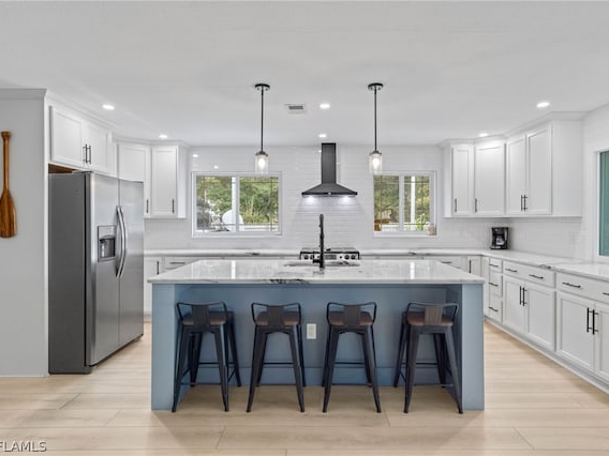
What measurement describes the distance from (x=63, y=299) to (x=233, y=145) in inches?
121

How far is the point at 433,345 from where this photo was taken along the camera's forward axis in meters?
3.21

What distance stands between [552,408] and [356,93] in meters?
2.81

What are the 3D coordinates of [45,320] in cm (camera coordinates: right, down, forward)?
(-218, 78, 354)

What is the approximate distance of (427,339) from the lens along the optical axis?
3.22 meters

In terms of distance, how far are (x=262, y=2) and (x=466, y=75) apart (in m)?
1.77

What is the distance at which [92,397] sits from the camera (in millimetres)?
3104

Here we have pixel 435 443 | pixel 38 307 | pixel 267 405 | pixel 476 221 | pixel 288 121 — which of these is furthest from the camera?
pixel 476 221

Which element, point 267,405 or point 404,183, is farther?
point 404,183

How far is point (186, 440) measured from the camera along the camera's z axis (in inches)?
97.2

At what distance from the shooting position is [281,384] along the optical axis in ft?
10.7

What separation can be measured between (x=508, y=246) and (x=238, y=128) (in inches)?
155

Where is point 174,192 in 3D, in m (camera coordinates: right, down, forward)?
(-1.76, -0.49, 5.68)

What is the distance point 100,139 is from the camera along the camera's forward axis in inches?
175

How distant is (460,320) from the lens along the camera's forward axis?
291cm

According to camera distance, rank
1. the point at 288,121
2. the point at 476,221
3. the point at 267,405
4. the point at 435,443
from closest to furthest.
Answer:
the point at 435,443
the point at 267,405
the point at 288,121
the point at 476,221

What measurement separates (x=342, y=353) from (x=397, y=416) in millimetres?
649

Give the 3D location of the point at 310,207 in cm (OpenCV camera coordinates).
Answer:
(9, -30, 601)

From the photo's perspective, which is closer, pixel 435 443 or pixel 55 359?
pixel 435 443

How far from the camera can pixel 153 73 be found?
3106mm

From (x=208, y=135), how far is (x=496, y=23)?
3759 mm

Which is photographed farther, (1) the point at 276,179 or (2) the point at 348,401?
(1) the point at 276,179

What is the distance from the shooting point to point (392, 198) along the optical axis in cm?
609
